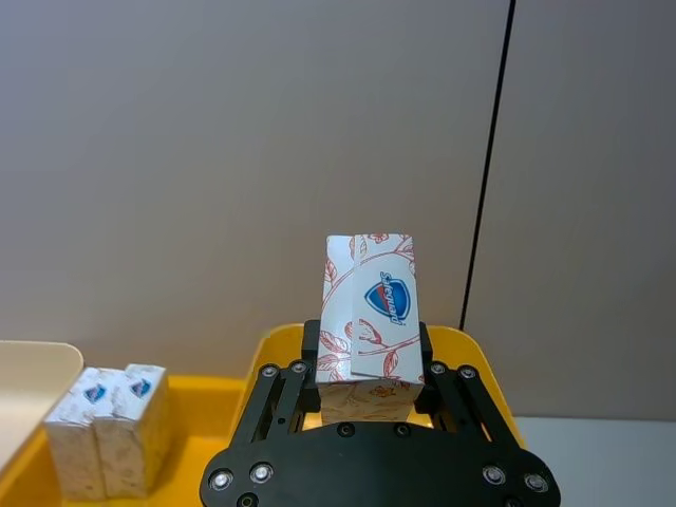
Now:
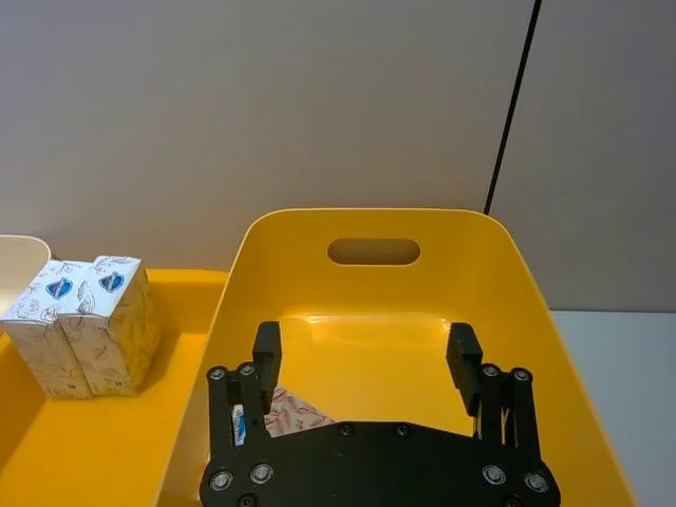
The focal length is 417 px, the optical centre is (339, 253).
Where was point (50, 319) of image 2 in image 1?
[87, 422]
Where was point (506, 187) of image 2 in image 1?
[475, 309]
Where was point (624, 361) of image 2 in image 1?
[597, 468]
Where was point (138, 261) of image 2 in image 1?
[164, 369]
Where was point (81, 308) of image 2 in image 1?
[115, 412]
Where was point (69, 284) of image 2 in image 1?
[103, 390]
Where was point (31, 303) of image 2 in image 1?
[71, 407]
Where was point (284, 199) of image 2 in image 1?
[290, 316]
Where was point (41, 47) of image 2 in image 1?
[111, 200]
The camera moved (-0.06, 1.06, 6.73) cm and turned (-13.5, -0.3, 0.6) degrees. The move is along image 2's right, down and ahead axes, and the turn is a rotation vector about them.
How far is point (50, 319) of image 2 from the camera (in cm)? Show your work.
Match in image 1: (87, 422)
Lens distortion: small
With the camera's turn undone = (87, 422) rotated by (13.5, 0.3, -0.6) degrees = (107, 318)
Disparity in x = 107 - 50 = 57 px
Pixels from centre = 107 - 339 = -232 px
Depth = (focal length × move right - pixels from centre × move ahead) / disparity = (417 × (-0.06) - (-232) × 6.73) / 57 = (-25.02 - (-1561.36)) / 57 = 1536.34 / 57 = 27.0 cm
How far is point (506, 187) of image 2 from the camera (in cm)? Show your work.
Match in image 1: (475, 309)
Lens distortion: small
With the camera's turn undone = (475, 309) rotated by (13.5, 0.3, -0.6) degrees = (477, 209)
Disparity in x = 477 - 506 = -29 px
Pixels from centre = 477 - 339 = 138 px
Depth = (focal length × move right - pixels from centre × move ahead) / disparity = (417 × (-0.06) - 138 × 6.73) / (-29) = (-25.02 - 928.74) / (-29) = -953.76 / (-29) = 32.9 cm
